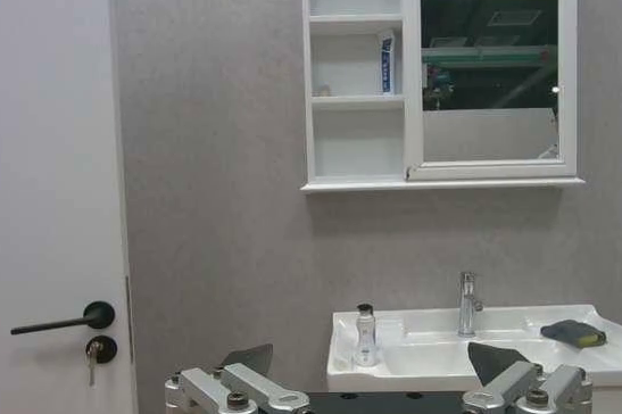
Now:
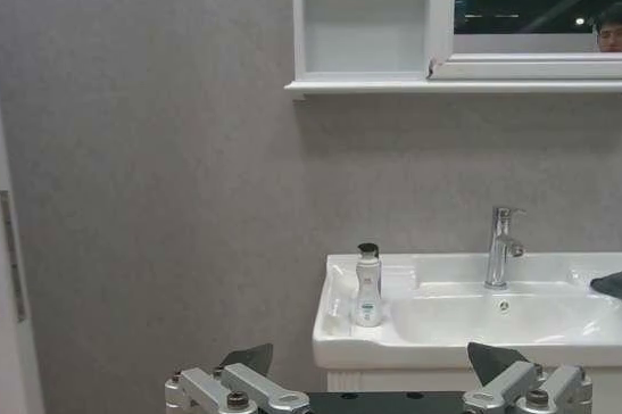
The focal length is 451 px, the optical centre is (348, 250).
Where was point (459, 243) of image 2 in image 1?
[437, 301]
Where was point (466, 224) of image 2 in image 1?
[442, 286]
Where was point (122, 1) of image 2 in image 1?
[178, 126]
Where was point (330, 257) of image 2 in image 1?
[335, 314]
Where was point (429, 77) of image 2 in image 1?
[407, 179]
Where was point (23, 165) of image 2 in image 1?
hidden
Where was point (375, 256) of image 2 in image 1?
[370, 313]
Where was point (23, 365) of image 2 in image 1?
[132, 394]
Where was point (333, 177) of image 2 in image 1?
[337, 252]
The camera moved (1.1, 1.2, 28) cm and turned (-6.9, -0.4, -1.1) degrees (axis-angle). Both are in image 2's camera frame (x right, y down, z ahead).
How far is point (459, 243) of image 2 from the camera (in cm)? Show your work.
Same point in image 1: (437, 301)
Lens distortion: small
With the camera's turn undone = (437, 301) rotated by (6.9, 0.4, 1.1) degrees = (439, 248)
Shift in x = 439 − 459 = -20 px
Pixels from centre = 439 − 348 = 91 px
Depth = (focal length × move right − pixels from centre × move ahead) / shift = (451 × 1.1 − 91 × 28) / (-20) = (496.1 − 2548) / (-20) = -2051.9 / (-20) = 102.6 cm
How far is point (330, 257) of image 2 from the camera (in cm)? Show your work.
Same point in image 1: (335, 314)
Lens distortion: small
With the camera's turn undone = (335, 314) rotated by (6.9, 0.4, 1.1) degrees = (338, 259)
Shift in x = 338 − 330 = 8 px, too small to triangulate
Depth ≈ 101.3 cm
